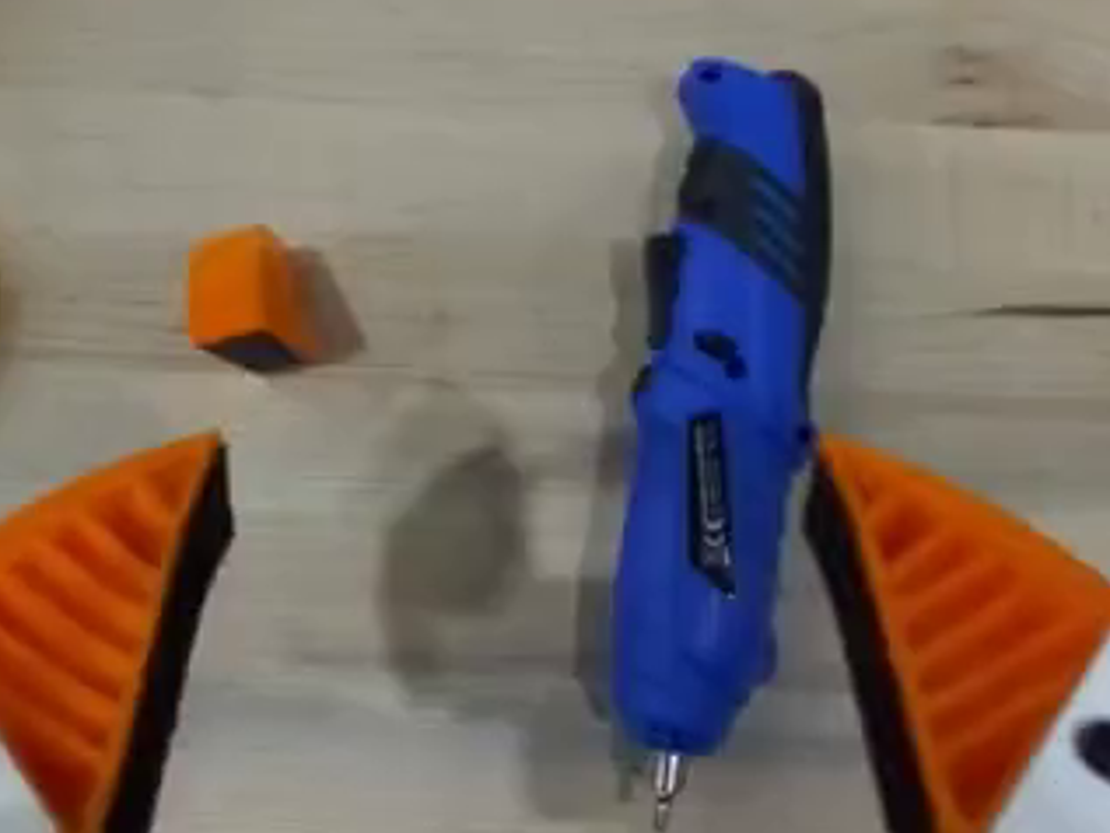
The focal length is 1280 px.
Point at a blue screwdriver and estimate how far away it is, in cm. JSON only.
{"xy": [737, 260], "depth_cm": 38.0}
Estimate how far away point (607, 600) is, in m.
0.414
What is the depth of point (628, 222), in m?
0.423
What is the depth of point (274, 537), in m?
0.417
